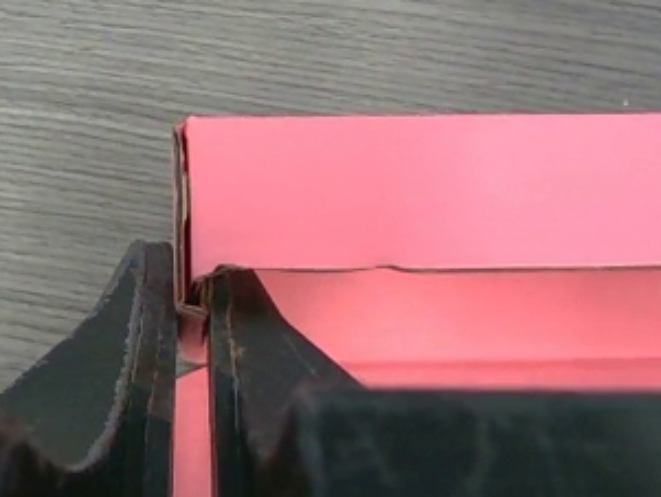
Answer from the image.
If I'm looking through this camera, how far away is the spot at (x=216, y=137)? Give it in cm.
11.2
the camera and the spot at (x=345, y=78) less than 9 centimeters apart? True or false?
False
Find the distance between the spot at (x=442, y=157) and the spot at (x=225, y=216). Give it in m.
0.029
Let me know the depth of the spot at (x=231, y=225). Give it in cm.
10.9
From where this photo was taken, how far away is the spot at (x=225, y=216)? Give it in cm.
10.9
